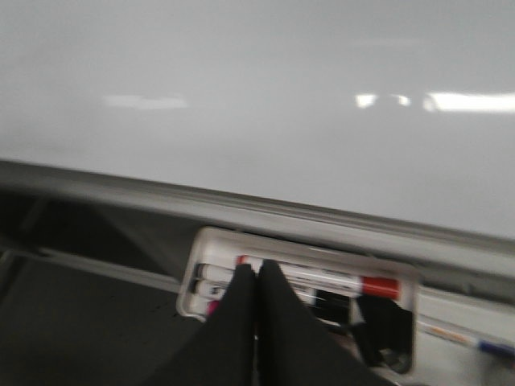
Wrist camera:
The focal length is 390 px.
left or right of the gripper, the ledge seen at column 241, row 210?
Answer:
left
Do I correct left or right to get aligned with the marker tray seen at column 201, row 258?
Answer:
left
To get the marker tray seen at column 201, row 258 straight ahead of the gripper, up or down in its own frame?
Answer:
down
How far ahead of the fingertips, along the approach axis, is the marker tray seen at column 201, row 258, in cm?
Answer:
22.6 centimeters
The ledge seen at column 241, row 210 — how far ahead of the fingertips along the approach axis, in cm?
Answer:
10.2 centimeters
